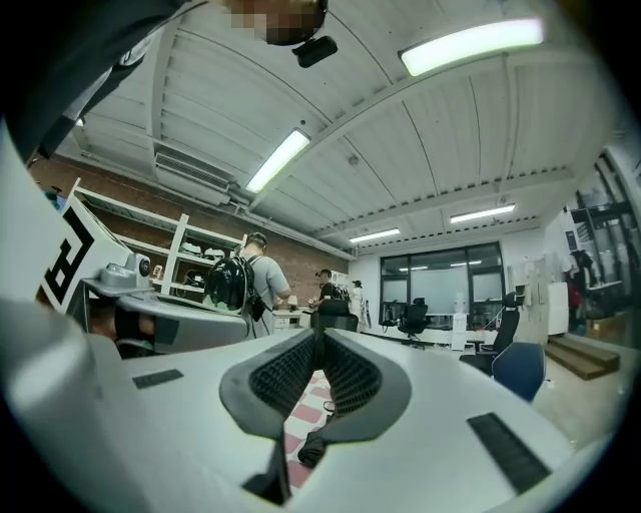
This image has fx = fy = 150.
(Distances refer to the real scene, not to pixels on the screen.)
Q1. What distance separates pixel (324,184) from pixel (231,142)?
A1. About 1.54 m.

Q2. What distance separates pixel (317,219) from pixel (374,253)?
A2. About 2.48 m.

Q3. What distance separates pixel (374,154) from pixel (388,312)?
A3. About 4.37 m.

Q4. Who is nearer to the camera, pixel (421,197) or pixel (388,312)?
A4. Pixel (421,197).

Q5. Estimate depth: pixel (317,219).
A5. About 3.66 m.

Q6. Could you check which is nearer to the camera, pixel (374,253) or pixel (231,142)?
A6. Pixel (231,142).

